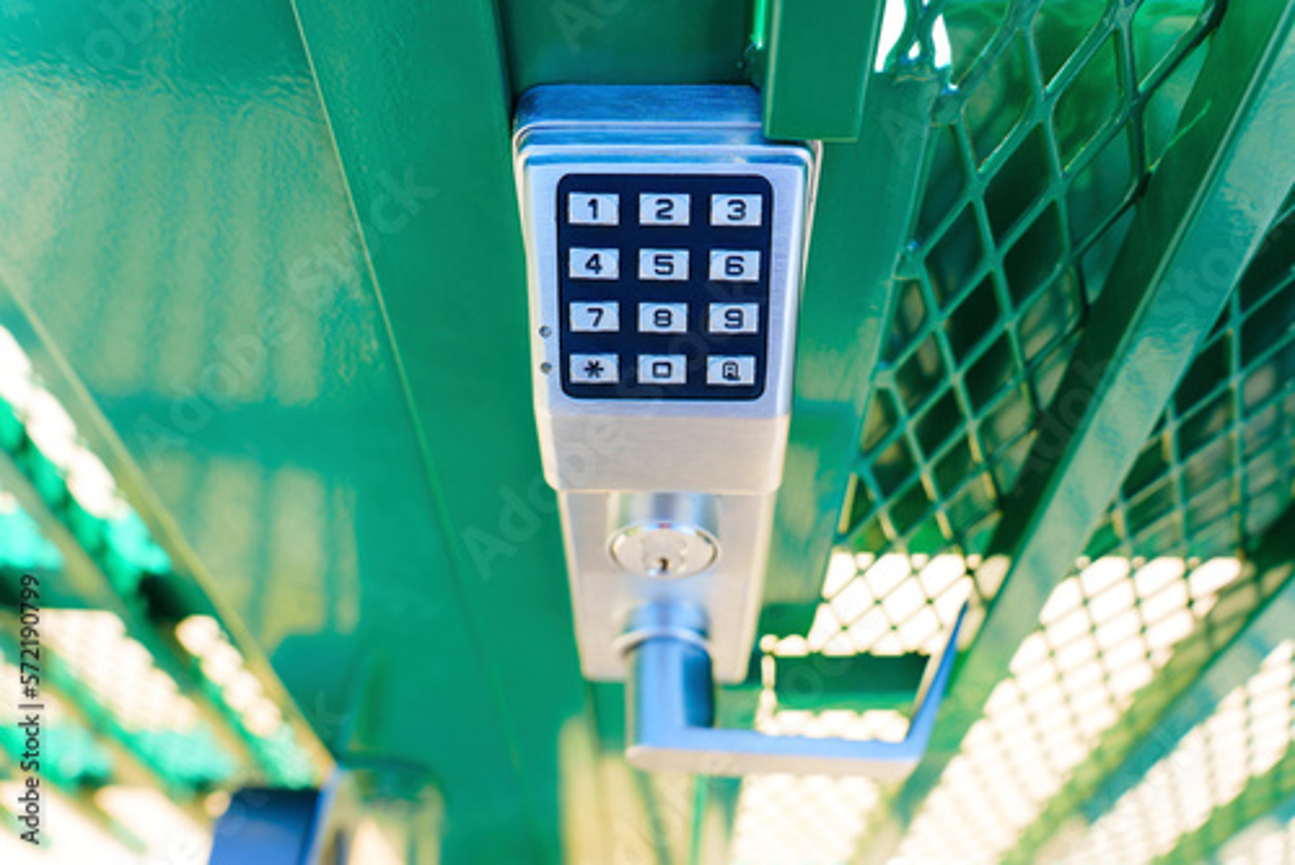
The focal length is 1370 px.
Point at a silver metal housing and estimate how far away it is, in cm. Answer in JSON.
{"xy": [659, 423], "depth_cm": 42.7}
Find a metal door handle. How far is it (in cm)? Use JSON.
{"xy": [744, 752], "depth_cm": 49.6}
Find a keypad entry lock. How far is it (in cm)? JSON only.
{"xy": [669, 397], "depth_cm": 42.1}
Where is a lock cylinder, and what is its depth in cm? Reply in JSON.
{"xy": [664, 534], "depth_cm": 48.6}
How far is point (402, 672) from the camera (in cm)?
65.0
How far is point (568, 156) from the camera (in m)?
0.385
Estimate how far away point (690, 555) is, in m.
0.500
